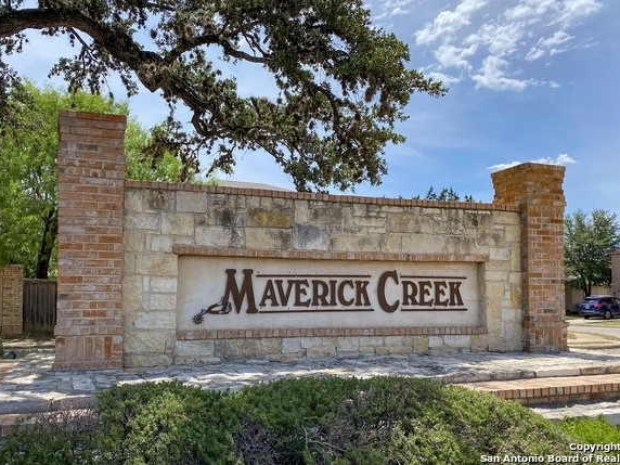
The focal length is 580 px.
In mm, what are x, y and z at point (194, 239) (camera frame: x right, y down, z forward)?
(-1333, 75, 6657)

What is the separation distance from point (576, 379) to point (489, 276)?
85.8 inches

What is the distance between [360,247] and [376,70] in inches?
127

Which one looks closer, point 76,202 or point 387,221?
point 76,202

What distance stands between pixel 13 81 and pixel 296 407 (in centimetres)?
1144

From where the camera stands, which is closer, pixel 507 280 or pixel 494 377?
pixel 494 377

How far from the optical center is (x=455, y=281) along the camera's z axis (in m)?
7.82

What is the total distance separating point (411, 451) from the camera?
3075 millimetres

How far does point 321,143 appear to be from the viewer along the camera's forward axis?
12697 millimetres

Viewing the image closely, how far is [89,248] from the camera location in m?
6.11

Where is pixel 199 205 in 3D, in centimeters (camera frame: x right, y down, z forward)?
(-128, -32, 670)

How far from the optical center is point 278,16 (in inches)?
344

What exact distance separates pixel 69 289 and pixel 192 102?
6.64 meters

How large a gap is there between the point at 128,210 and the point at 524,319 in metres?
5.43

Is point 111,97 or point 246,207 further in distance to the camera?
point 111,97

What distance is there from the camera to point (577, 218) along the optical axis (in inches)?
1716

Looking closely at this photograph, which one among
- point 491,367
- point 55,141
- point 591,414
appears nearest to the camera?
point 591,414

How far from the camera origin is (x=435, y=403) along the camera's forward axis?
341 cm

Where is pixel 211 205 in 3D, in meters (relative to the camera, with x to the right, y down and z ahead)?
(-1.15, -0.32, 6.76)

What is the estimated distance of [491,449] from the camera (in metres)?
3.23

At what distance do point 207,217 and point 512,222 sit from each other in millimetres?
4266

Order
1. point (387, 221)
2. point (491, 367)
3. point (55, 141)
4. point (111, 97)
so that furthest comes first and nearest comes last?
point (55, 141)
point (111, 97)
point (387, 221)
point (491, 367)

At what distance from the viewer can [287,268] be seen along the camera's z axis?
706 cm
